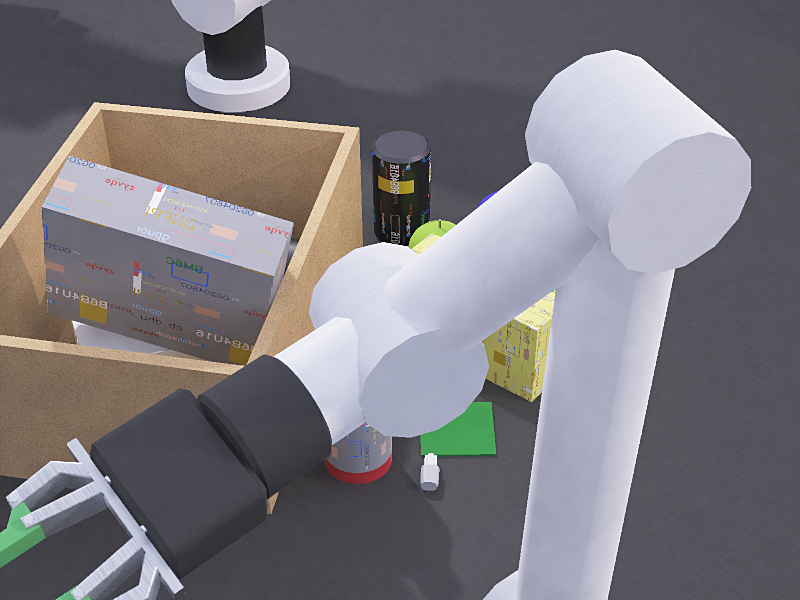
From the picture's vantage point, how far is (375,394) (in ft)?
2.255

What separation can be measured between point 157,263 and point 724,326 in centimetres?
61.8

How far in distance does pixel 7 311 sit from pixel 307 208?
357mm

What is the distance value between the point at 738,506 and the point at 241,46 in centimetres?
90.2

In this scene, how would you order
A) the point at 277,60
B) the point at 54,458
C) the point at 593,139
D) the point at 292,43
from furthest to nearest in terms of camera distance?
the point at 292,43
the point at 277,60
the point at 54,458
the point at 593,139

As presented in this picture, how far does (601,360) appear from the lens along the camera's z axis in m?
0.663

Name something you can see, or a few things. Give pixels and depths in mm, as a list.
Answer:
- can [400,185]: 1408 mm
- box [160,262]: 1097 mm

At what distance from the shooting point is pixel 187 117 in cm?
136.9

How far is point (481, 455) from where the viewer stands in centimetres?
120.8

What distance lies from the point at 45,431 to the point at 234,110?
0.676 meters

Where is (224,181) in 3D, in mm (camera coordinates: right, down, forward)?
(-197, -133, 1414)

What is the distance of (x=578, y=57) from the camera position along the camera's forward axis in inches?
71.51

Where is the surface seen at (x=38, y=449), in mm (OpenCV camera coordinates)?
(-332, 137, 1159)

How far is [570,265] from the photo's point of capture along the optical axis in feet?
2.085

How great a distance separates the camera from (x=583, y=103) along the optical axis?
1.979 feet

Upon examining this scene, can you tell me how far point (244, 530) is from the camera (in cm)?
67.1

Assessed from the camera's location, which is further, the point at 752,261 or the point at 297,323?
the point at 752,261
